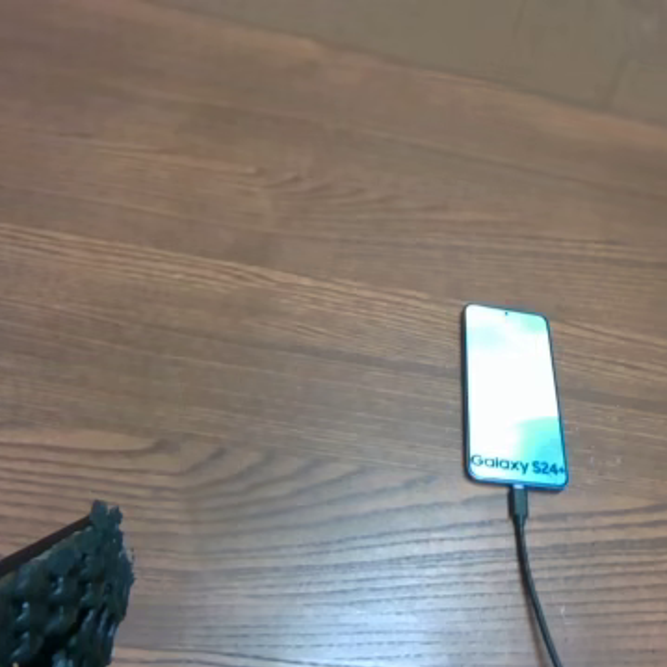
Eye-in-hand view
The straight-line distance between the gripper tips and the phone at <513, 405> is 15 inches.
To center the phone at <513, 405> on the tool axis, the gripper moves 3 inches right and 7 inches down.
